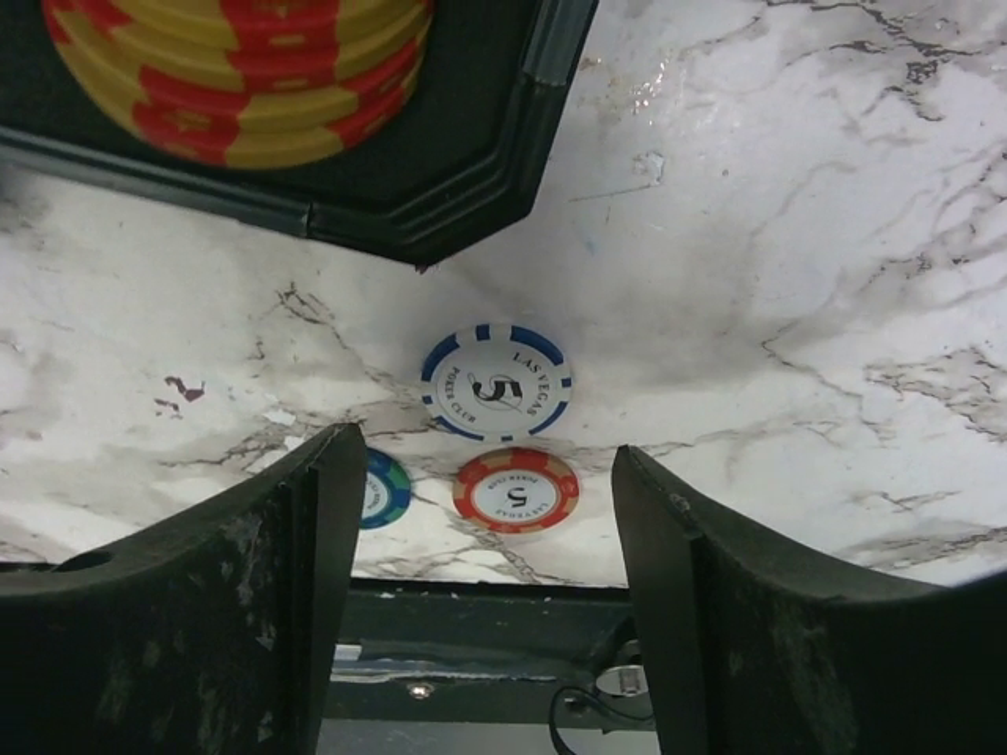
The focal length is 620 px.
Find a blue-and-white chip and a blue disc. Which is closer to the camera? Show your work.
Blue-and-white chip: pixel (497, 381), depth ≈ 16.4 cm
Blue disc: pixel (389, 488), depth ≈ 19.1 cm
Compare the depths: 16.4 < 19.1
Answer: blue-and-white chip
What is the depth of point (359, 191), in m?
0.076
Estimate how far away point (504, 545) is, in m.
0.218
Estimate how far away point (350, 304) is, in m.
0.149
